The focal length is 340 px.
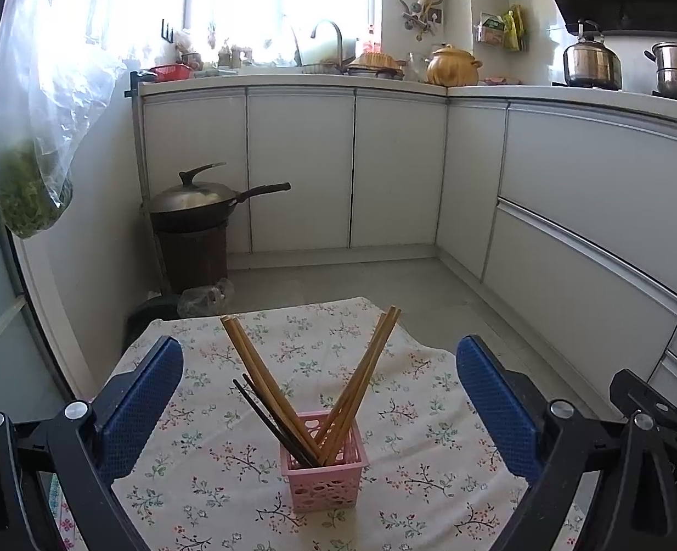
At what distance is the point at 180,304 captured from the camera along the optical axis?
87.4 centimetres

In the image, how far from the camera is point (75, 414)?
0.061 meters

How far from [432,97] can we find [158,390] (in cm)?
140.3

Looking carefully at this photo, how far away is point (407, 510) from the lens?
309mm

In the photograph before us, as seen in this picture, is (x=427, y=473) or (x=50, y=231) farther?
(x=50, y=231)

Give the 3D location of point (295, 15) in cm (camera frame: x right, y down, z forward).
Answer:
(-21.9, -140.2, 142.9)

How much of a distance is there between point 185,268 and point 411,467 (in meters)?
0.928

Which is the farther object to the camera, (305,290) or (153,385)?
(305,290)

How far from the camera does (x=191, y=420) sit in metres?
0.407

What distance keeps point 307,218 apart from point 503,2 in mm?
1601

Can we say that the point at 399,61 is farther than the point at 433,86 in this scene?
Yes

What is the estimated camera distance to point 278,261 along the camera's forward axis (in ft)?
4.568

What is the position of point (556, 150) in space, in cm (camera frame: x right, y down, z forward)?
(59.3, -31.9, 72.7)

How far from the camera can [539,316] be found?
0.885 metres

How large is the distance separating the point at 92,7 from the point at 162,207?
65.4 cm

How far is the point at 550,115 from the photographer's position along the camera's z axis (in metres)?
0.716

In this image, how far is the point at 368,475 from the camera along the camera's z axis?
356 millimetres

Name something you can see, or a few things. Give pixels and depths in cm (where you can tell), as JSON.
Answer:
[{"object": "wok", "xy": [198, 202], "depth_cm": 91.9}, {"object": "pink basket", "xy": [325, 461]}, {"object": "floral tablecloth", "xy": [223, 496], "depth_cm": 31.2}]
